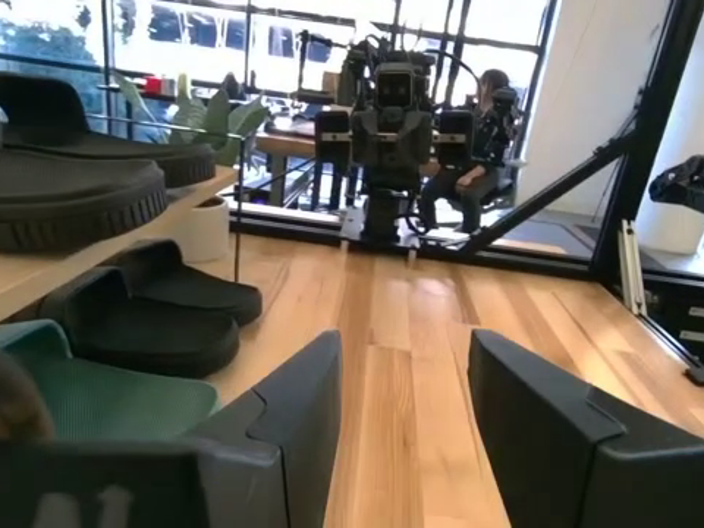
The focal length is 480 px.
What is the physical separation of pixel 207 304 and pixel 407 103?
331 millimetres

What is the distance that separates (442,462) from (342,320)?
0.739ft

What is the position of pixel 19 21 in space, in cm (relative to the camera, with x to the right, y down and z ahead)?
(-286.0, -209.1, 415.3)

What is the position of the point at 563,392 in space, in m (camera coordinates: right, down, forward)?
(0.032, 0.020, 0.071)

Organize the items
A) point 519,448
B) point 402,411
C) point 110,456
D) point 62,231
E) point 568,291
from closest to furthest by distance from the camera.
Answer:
point 110,456
point 519,448
point 62,231
point 402,411
point 568,291

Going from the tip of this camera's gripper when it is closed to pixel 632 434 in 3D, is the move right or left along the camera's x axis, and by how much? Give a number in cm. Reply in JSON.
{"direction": "right", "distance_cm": 2.2}

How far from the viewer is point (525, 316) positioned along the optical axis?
0.602 meters

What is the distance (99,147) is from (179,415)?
0.199 metres

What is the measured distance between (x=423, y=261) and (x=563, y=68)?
4006 mm

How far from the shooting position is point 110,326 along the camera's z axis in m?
0.407

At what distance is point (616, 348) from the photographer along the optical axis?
0.546 metres

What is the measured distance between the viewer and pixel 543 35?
399.3 centimetres

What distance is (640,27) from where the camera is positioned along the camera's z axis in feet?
12.478

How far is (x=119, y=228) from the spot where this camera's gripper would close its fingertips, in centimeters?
18.0

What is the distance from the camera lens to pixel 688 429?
410mm

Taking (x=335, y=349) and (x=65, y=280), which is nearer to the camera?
(x=335, y=349)

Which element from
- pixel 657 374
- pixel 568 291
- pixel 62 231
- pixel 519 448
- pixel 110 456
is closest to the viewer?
pixel 110 456

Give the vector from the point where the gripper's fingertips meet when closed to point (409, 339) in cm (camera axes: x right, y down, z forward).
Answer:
(4.9, 6.2, 40.2)

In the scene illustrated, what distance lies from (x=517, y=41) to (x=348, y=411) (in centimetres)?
443.9

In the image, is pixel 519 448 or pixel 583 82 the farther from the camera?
pixel 583 82

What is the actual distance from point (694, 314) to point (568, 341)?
0.384 meters

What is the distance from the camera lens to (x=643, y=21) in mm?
3772

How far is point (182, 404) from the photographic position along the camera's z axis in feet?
1.124

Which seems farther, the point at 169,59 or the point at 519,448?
the point at 169,59

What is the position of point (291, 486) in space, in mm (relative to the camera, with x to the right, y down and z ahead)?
(-8, 28, 59)

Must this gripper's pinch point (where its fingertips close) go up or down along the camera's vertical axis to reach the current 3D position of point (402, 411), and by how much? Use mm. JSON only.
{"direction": "down", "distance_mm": 102}

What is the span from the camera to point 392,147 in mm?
567
